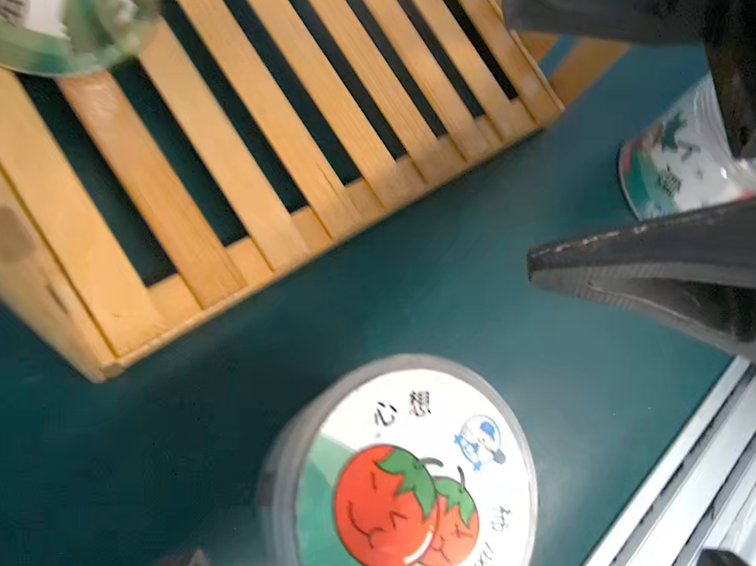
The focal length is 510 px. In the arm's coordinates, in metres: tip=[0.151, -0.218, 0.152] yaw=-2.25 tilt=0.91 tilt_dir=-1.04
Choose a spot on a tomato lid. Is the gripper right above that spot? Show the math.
Tomato lid: pixel (402, 510)
Going straight down, the gripper lands at: (364, 535)
Offset right in the picture ≈ 0.011 m
Offset up in the picture ≈ 0.006 m
Picture right, in the arm's axes = (cos(yaw), sin(yaw)) = (cos(-2.25), sin(-2.25)) = (-0.628, -0.778)
Picture up, in the arm's axes = (-sin(yaw), cos(yaw)) = (0.778, -0.628)
Move = offset right × picture right + offset up × picture up = 0.011 × (-0.628, -0.778) + 0.006 × (0.778, -0.628) = (-0.002, -0.012) m
Target = tip + move = (0.151, -0.218) + (-0.002, -0.012) = (0.149, -0.230) m
Distance to move = √((-0.002)² + (-0.012)²) = 0.012 m
Lined up (within 0.02 m)? 0.012 < 0.02, so yes
